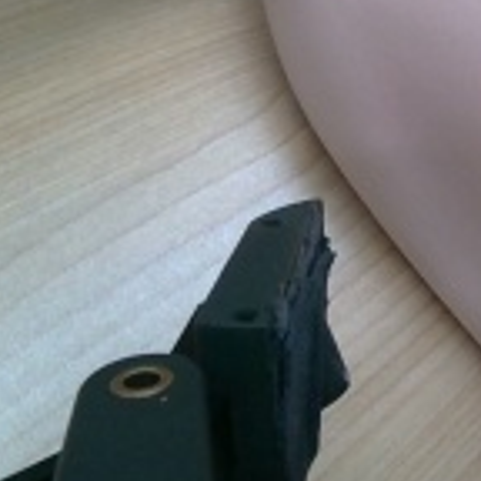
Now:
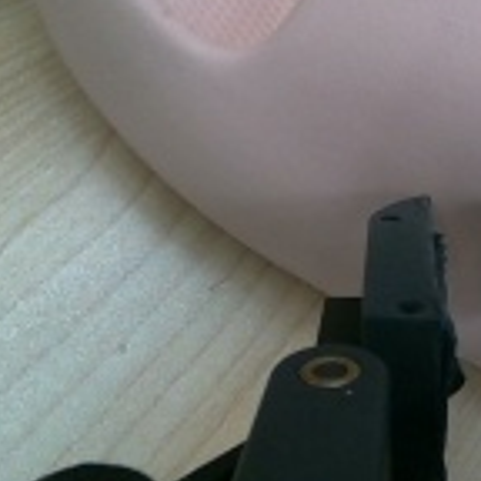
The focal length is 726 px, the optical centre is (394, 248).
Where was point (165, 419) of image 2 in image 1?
hidden
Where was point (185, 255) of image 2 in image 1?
[320, 183]
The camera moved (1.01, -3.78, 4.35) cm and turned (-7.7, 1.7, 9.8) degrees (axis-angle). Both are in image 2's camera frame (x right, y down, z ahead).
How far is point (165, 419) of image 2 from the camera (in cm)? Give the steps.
Same point in image 1: hidden, so can't triangulate
Depth by eye ≈ 12.4 cm
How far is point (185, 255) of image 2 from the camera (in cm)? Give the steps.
Same point in image 1: (320, 183)
Lens distortion: small
Without the rotation = (320, 183) rotated by (7.7, -1.7, -9.8) degrees = (278, 99)
Disparity in y = 99 − 255 = -156 px
Pixels from centre = 99 − 248 = -149 px
Depth = (focal length × move down − pixels from centre × move ahead) / disparity = (726 × (-3.78) − (-149) × 4.35) / (-156) = (-2744.28 − (-648.15)) / (-156) = -2096.13 / (-156) = 13.4 cm
